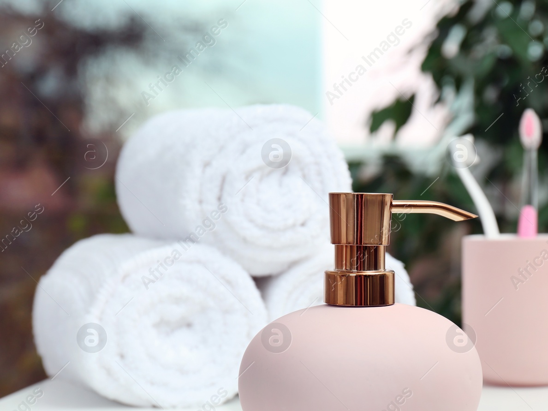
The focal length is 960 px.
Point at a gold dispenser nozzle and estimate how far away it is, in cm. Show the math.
Pixel: (369, 245)
Endpoints: (330, 304), (397, 200)
Apparent size = sqrt((397 - 330)**2 + (304 - 200)**2) = 124 px
True size ~ 6.3 cm
Distance = focal length * true size / apparent size = 960 * 6.3 / 124 = 48.8 cm
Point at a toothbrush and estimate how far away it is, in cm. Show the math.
Pixel: (529, 173)
Endpoints: (527, 236), (531, 109)
Apparent size = sqrt((531 - 527)**2 + (236 - 109)**2) = 127 px
True size ~ 8.6 cm
Distance = focal length * true size / apparent size = 960 * 8.6 / 127 = 65.0 cm
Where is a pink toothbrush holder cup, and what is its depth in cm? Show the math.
Pixel: (523, 306)
Endpoints: (515, 235), (533, 385)
Apparent size = sqrt((533 - 515)**2 + (385 - 235)**2) = 151 px
True size ~ 9.9 cm
Distance = focal length * true size / apparent size = 960 * 9.9 / 151 = 62.9 cm
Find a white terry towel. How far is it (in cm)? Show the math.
Pixel: (233, 180)
Endpoints: (116, 171), (348, 191)
Apparent size = sqrt((348 - 116)**2 + (191 - 171)**2) = 233 px
True size ~ 14.4 cm
Distance = focal length * true size / apparent size = 960 * 14.4 / 233 = 59.3 cm
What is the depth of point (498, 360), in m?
0.632
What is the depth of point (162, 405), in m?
0.587
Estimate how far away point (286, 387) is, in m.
0.469
